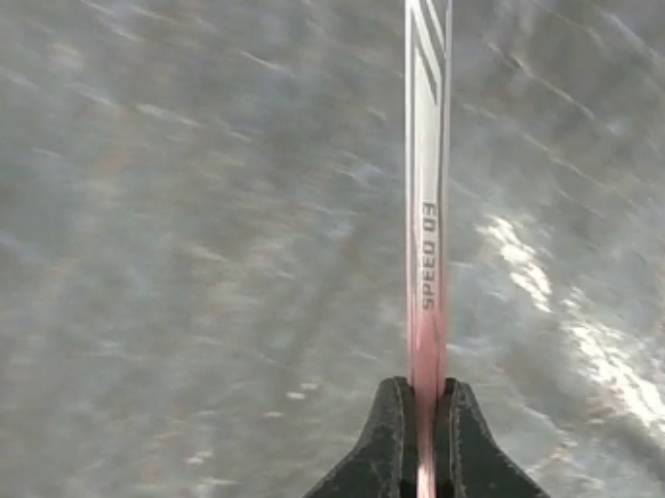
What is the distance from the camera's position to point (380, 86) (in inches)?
8.35

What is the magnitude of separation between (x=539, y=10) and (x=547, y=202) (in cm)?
5.0

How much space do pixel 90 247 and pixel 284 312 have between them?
7.6 centimetres

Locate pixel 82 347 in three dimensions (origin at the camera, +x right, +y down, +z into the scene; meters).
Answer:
(-0.093, 0.038, 0.300)

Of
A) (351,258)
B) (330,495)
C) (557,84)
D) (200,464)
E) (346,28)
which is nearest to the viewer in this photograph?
(330,495)

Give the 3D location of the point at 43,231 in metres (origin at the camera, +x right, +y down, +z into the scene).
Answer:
(-0.101, -0.006, 0.287)

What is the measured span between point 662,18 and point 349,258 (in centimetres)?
11.1

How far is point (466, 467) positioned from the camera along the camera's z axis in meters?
0.096

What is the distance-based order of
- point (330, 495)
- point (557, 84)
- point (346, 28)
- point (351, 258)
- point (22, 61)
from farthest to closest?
point (22, 61) → point (351, 258) → point (346, 28) → point (557, 84) → point (330, 495)

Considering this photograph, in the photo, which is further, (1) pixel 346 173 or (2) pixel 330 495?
(1) pixel 346 173

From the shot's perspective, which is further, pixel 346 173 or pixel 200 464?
pixel 200 464

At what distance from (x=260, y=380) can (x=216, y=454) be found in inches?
1.70

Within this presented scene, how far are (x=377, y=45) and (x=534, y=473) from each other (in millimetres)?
140

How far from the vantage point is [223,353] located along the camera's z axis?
0.272 m

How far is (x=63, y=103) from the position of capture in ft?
0.860

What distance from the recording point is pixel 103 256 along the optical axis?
27.9 centimetres

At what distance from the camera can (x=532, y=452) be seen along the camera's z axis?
0.761 ft

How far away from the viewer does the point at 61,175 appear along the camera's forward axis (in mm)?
274

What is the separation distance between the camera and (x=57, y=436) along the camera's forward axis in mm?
326

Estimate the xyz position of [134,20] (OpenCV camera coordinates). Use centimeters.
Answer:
(-5.8, -6.8, 23.9)

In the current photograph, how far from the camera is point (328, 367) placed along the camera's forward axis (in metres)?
0.254

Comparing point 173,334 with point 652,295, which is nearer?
point 652,295

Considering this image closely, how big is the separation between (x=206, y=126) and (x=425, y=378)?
0.453ft
